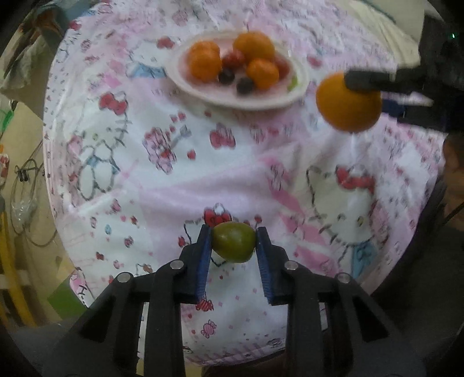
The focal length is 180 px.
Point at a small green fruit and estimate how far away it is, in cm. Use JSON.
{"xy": [233, 245], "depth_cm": 11.5}
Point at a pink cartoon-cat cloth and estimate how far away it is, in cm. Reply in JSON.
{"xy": [179, 185], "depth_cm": 15.6}
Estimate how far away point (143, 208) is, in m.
0.137
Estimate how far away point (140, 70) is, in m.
0.179
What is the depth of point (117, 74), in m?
0.170
